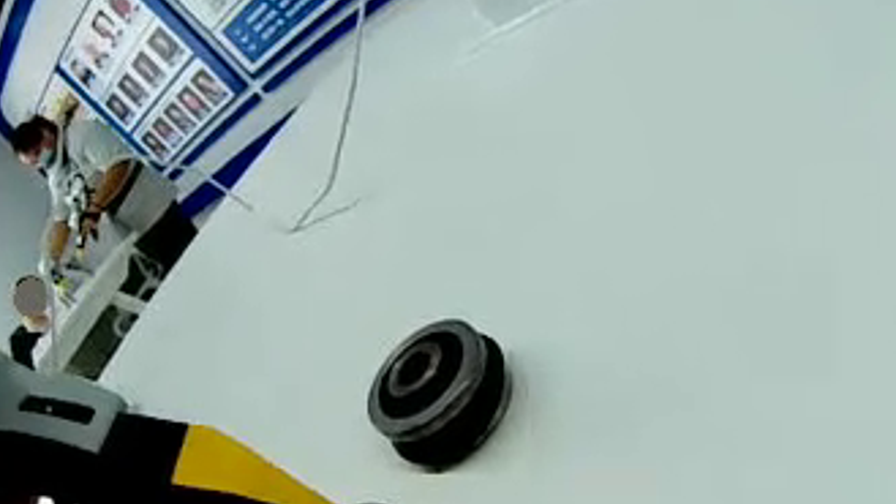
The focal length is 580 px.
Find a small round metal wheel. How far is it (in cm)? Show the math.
Position in the image: (439, 396)
Edge pixels: (392, 443), (494, 341)
Span in pixels = sqrt((494 - 392)^2 + (443 - 341)^2) = 144 px
Physical span: about 4.1 cm
Distance = focal length * physical span / span in pixels = 580 * 4.1 / 144 = 16.5 cm
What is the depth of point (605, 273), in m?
0.17
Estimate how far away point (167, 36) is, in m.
2.59
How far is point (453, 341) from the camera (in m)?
0.17
